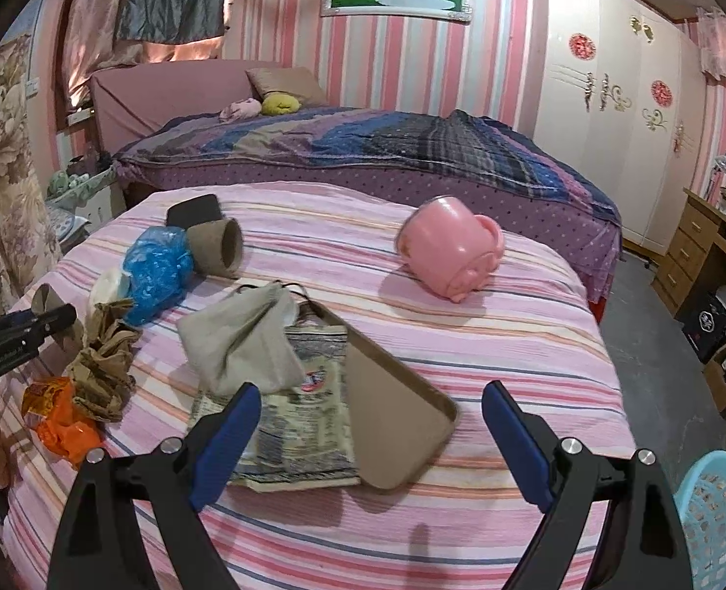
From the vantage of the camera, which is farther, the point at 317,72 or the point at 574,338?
the point at 317,72

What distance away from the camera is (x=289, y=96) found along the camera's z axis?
1.656 m

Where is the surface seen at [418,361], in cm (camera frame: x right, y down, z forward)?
(3.9, 4.6, 20.6)

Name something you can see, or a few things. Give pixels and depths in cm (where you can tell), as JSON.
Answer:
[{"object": "printed packet", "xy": [300, 422], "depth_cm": 14.9}, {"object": "blue basket", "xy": [716, 526]}]

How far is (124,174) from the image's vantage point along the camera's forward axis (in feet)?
3.222

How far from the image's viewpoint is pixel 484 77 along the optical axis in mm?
1922

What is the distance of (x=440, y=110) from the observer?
7.274ft

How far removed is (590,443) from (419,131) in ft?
3.755

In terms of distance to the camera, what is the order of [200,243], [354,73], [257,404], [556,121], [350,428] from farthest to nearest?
[354,73] > [556,121] > [200,243] > [350,428] > [257,404]

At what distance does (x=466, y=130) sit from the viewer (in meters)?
1.308

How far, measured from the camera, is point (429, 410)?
0.171 meters

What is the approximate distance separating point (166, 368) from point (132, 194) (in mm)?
1438

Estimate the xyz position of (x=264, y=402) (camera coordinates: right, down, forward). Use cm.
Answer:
(-5.6, 6.1, 15.7)

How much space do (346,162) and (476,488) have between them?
2.657 ft

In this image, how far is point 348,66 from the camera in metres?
2.176

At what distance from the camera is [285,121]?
45.70 inches

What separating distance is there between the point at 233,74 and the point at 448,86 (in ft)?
5.831

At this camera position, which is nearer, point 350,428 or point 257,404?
point 257,404
